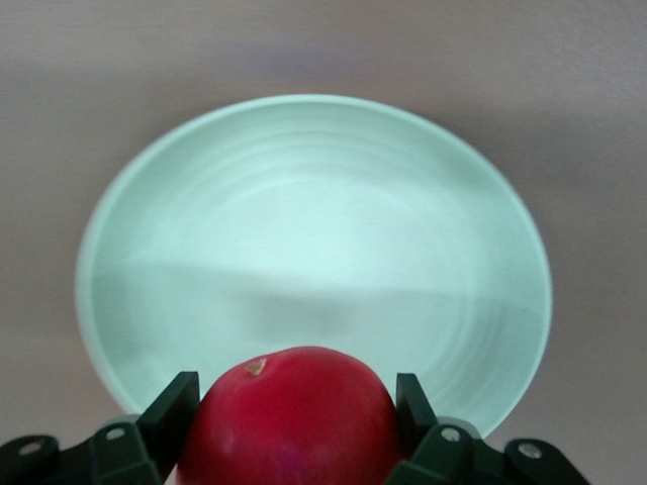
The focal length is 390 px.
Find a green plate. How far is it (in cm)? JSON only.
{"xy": [299, 219], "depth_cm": 19.7}
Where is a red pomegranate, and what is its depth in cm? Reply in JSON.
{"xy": [299, 414], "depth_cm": 11.5}
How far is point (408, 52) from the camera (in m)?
0.17
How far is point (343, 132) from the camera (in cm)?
17.7
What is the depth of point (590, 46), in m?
0.17
